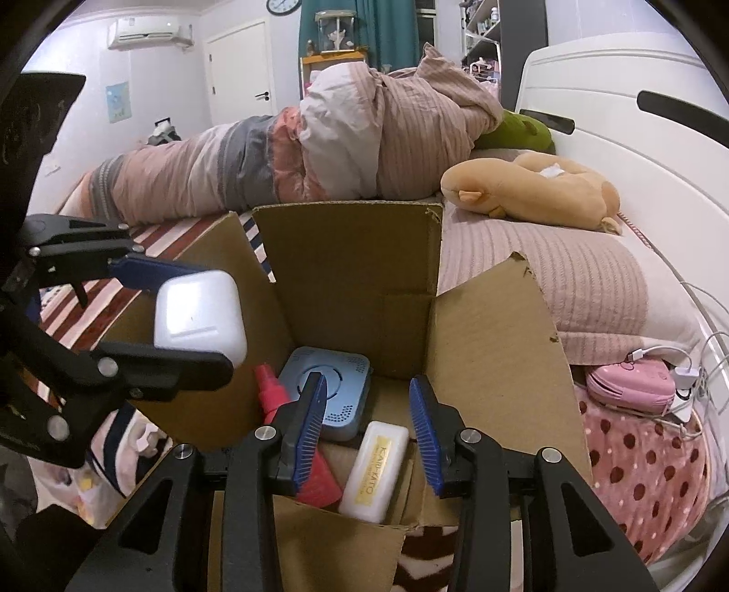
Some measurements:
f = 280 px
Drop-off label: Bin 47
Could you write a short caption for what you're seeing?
A robot's grippers work around an open cardboard box on a bed in a lived-in bedroom.
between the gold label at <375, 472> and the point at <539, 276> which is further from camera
point at <539, 276>
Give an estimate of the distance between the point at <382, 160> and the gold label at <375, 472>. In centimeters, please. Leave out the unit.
56.1
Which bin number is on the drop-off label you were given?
Bin 47
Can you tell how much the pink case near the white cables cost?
No, I can't tell its price from a photo.
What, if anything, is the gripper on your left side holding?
It's holding a small, white, rounded object.
